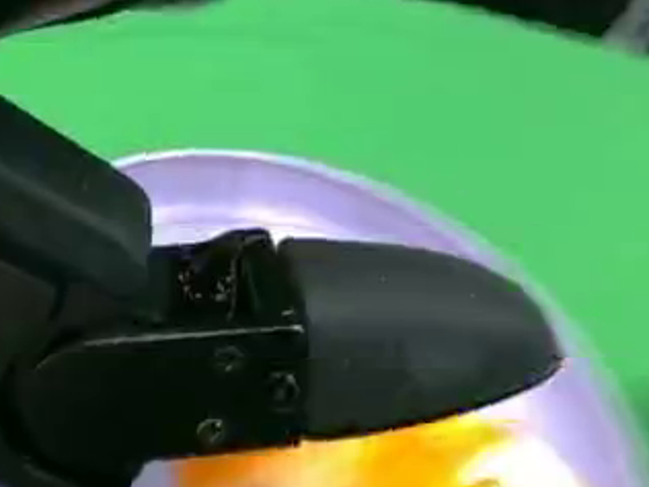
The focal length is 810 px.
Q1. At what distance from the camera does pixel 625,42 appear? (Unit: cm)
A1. 90.4 cm.

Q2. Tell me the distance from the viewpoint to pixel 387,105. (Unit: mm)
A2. 388 mm.

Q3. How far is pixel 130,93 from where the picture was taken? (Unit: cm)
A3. 33.8 cm.

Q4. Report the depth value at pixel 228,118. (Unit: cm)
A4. 34.3 cm.

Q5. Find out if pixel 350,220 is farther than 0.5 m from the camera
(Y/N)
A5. N.

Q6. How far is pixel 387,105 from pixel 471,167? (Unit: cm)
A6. 5.2 cm.

